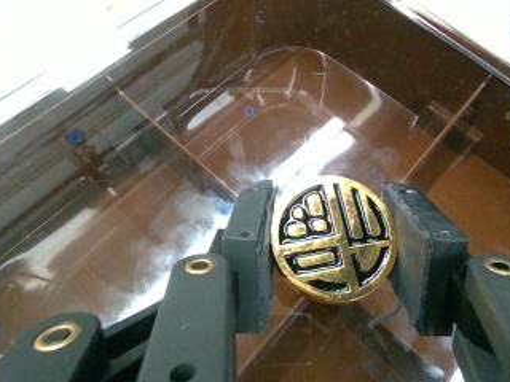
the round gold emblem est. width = 0.032 metres
